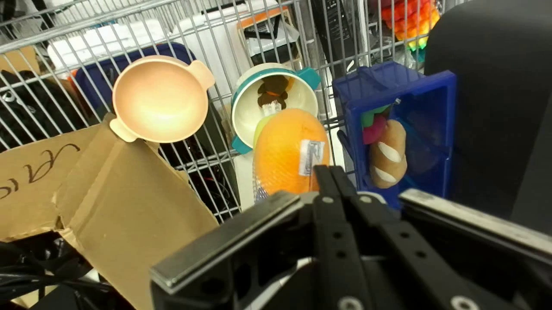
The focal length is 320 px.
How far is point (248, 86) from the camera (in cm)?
41.8
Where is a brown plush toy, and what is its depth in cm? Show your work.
Location: (273, 93)
Edges: (258, 91), (286, 92)
Size in pixels = √((286 - 258)² + (92 - 91)²) = 28 px
True size ≈ 4.3 cm
Distance = focal length × true size / size in pixels = 320 × 4.3 / 28 = 49.1 cm
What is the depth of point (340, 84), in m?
0.474
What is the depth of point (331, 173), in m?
0.159
